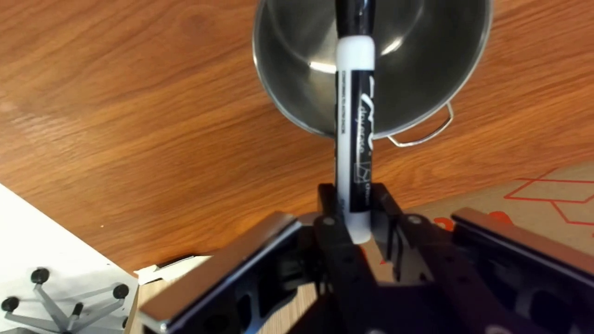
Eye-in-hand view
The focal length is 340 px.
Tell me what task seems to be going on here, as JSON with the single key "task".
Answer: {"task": "moving a marker to or from a metal pot with a gripper"}
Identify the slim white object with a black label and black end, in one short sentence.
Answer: It is a marker.
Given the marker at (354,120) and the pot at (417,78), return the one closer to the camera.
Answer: The marker is closest.
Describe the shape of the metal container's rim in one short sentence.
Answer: The metal container's rim is round.
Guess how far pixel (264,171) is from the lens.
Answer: Maybe 27.3 cm.
